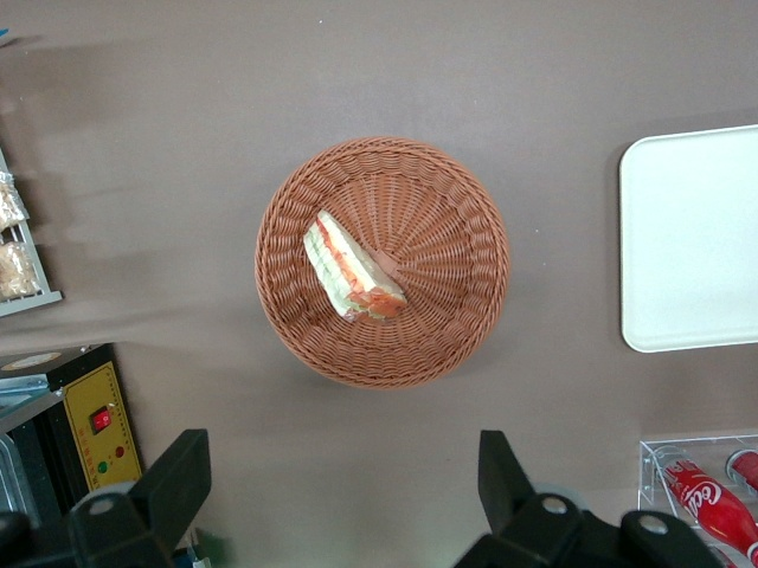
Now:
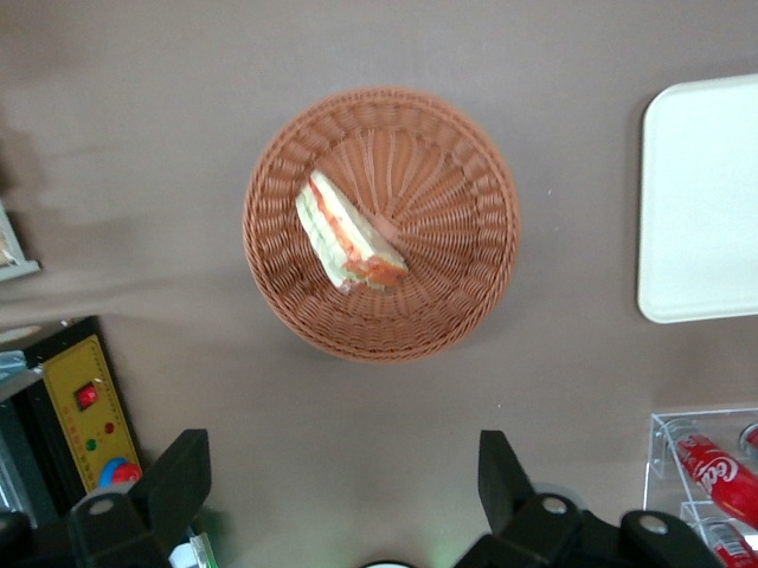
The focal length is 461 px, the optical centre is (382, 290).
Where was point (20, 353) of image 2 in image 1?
[44, 376]
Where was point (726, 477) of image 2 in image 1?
[711, 500]
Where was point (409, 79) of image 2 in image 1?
[408, 130]
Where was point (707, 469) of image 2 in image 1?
[693, 493]
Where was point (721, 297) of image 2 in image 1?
[700, 328]
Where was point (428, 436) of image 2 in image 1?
[426, 462]
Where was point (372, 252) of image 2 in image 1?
[374, 284]
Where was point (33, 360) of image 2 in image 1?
[55, 383]
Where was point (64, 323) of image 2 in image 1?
[83, 350]
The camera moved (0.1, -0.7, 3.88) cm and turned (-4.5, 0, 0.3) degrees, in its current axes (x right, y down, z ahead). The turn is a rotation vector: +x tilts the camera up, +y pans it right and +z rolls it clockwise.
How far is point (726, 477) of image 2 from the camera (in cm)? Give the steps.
Match in image 1: (711, 500)
Lens distortion: small
Without the rotation = (711, 500) rotated by (4.5, 0, -0.3) degrees = (702, 456)
Shift in x = 702 - 726 = -24 px
Pixels from centre = 702 - 382 = 320 px
Depth = (focal length · move right - pixels from centre · move ahead) / shift = (461 · 0.1 - 320 · 3.88) / (-24) = (46.1 - 1241.6) / (-24) = -1195.5 / (-24) = 49.8 cm
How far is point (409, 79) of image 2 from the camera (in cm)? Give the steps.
Match in image 1: (408, 130)
Lens distortion: small
Without the rotation = (408, 130) rotated by (4.5, 0, -0.3) degrees = (408, 88)
Shift in y = 88 - 79 = 9 px, too small to triangulate
Estimated depth ≈ 49.7 cm
